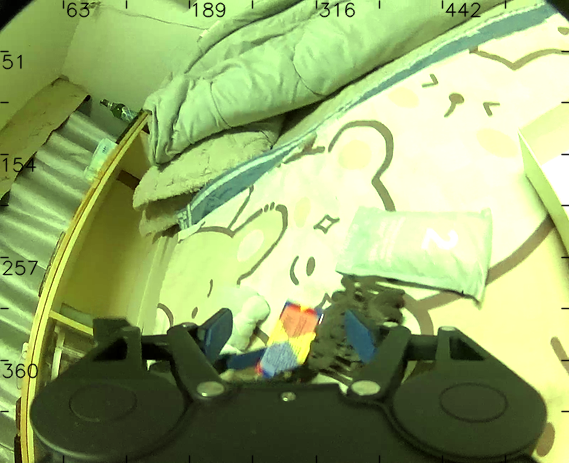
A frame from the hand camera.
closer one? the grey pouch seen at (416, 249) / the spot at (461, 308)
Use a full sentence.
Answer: Comparing the grey pouch seen at (416, 249) with the spot at (461, 308), the nearer to the camera is the spot at (461, 308).
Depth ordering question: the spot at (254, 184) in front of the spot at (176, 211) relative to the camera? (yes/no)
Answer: yes
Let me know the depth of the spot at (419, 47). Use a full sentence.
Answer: The spot at (419, 47) sits 0.337 m from the camera.
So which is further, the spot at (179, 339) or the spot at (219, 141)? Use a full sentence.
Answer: Given the spot at (179, 339) and the spot at (219, 141), the farther one from the lens is the spot at (219, 141).
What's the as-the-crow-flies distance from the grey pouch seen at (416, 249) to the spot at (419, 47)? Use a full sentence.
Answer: The vector from the grey pouch seen at (416, 249) to the spot at (419, 47) has a length of 0.418 m.
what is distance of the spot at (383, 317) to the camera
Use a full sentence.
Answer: Along the camera's viewing axis, the spot at (383, 317) is 0.188 m out.
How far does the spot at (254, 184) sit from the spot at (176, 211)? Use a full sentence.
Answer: The estimated distance from the spot at (254, 184) to the spot at (176, 211) is 0.308 m.
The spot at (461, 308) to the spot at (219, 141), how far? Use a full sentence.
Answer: The spot at (219, 141) lies at a distance from the spot at (461, 308) of about 0.555 m.
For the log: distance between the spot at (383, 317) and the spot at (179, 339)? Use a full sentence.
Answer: The distance from the spot at (383, 317) to the spot at (179, 339) is 0.154 m.
